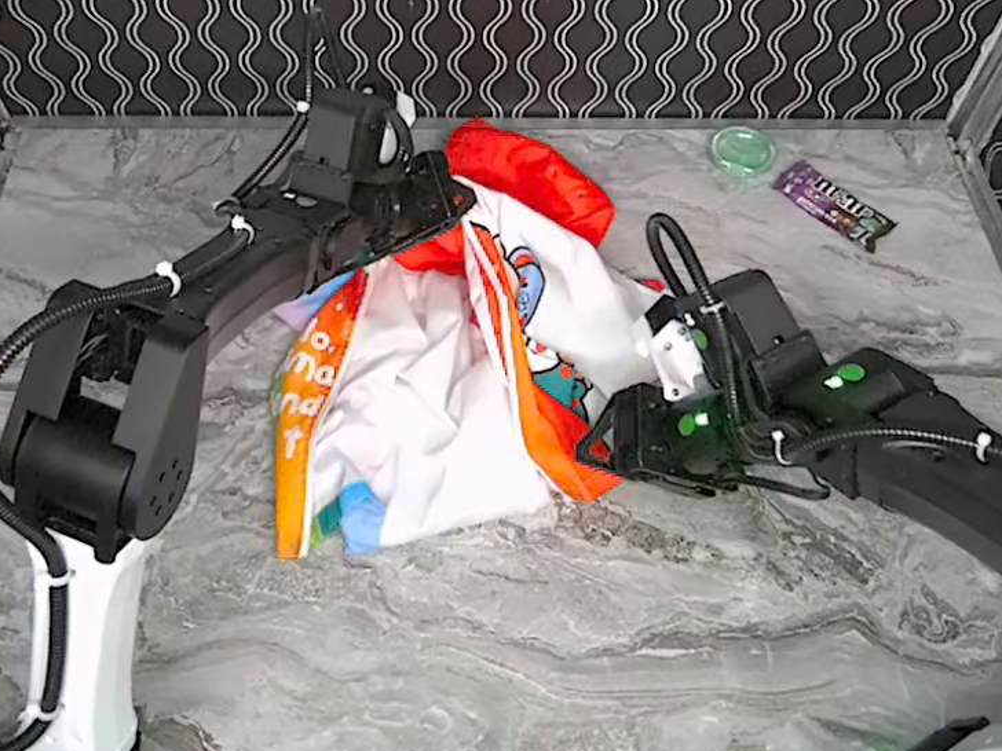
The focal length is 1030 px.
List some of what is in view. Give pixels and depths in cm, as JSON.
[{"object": "green round lid", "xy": [748, 157], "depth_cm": 118.0}]
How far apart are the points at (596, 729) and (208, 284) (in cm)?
48.4
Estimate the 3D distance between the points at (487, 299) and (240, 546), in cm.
31.2
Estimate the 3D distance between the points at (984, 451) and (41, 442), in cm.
50.1
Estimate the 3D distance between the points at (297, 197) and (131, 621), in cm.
31.2
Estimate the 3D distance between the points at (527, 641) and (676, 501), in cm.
18.9
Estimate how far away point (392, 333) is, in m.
0.988
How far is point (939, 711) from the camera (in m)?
0.818
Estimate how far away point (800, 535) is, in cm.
91.0
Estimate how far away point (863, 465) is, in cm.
58.0
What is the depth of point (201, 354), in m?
0.566
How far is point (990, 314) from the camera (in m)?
1.061
